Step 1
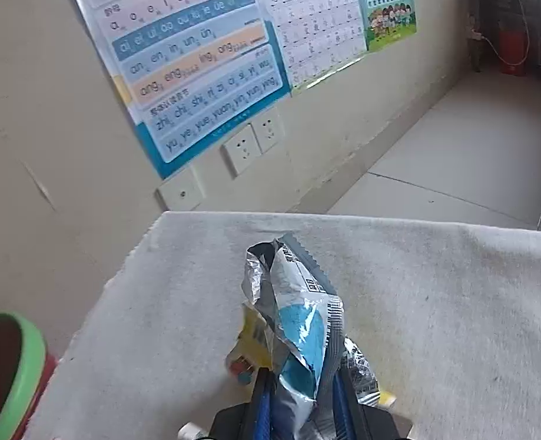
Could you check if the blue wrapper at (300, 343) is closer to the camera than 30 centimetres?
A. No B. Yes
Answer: B
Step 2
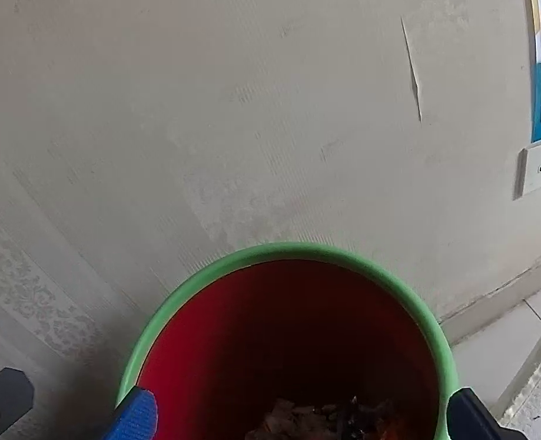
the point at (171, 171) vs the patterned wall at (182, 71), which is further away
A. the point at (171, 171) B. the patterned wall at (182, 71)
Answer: A
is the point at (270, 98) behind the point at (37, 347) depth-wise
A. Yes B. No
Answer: B
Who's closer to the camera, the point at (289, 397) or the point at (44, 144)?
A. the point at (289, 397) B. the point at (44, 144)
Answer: B
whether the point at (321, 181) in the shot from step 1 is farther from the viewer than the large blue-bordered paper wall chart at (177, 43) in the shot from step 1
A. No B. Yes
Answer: B
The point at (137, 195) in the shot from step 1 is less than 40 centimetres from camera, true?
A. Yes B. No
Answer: B
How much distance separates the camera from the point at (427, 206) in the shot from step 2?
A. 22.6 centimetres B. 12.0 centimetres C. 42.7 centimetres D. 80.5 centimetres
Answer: C
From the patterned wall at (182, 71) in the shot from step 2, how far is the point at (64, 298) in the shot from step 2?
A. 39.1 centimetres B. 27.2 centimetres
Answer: B
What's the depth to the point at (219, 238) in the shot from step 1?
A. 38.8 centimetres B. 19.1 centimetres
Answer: A
